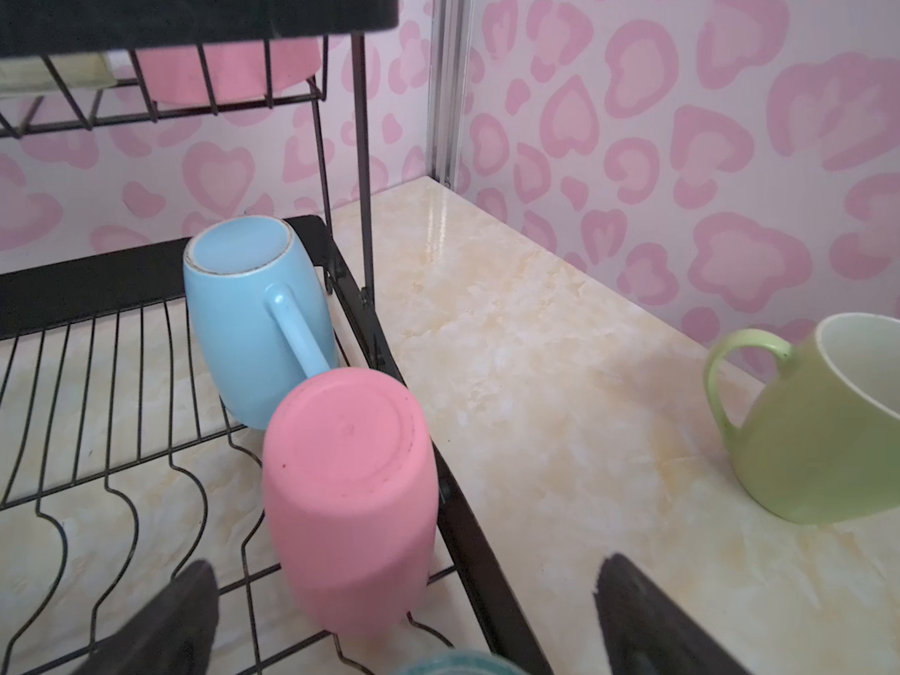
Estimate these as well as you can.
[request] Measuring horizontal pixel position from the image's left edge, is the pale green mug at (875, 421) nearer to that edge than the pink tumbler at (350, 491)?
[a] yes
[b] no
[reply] b
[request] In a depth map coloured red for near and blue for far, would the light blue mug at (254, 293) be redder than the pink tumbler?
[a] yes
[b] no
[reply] b
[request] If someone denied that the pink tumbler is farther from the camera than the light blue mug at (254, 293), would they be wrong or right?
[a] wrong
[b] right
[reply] b
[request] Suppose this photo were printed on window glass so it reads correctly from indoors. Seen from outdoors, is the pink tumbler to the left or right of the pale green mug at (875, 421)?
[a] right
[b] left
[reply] a
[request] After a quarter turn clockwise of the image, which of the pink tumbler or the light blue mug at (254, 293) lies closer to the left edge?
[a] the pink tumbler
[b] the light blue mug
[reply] a
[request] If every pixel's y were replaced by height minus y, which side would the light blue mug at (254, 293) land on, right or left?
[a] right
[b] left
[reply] b
